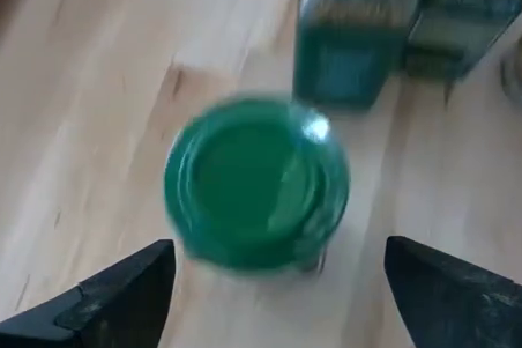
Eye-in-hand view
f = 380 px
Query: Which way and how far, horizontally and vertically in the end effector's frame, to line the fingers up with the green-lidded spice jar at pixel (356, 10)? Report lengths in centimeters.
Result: You'd move 2.9 centimeters right and 6.9 centimeters up.
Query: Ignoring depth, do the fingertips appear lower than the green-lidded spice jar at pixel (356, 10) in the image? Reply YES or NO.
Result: YES.
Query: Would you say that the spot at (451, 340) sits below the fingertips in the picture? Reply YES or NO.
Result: YES.
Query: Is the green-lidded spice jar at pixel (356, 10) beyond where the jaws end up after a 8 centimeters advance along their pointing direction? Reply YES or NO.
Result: NO.
